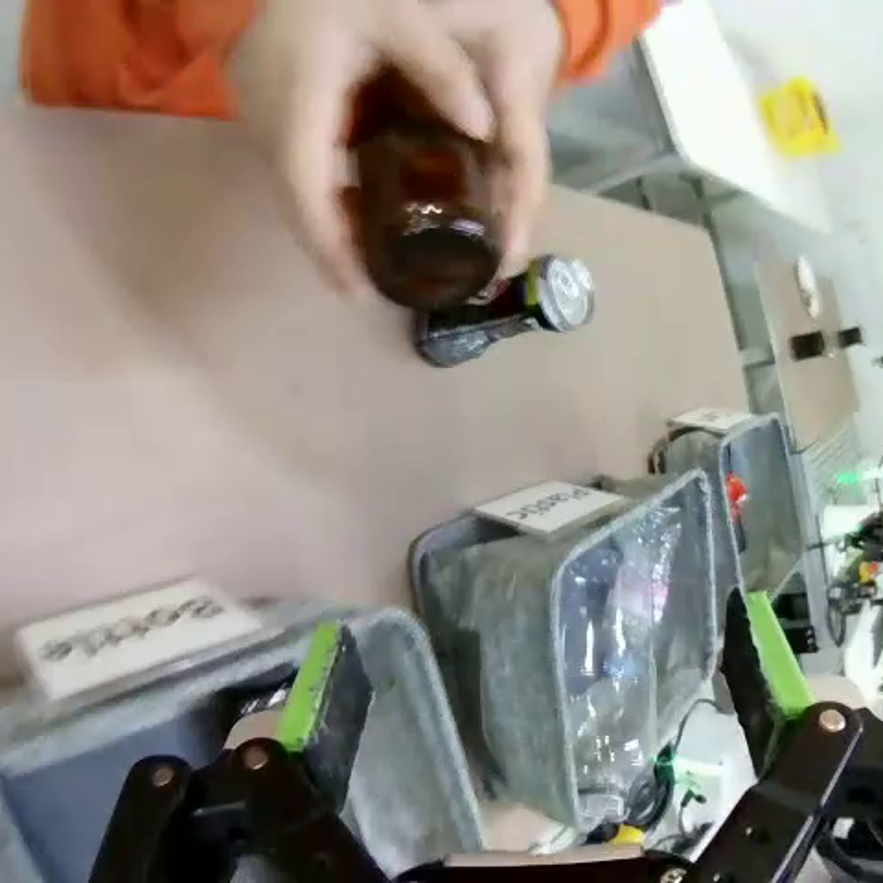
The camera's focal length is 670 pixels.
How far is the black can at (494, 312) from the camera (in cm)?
49.0
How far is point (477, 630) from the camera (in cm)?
42.2
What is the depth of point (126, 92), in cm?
32.4
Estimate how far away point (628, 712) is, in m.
0.583
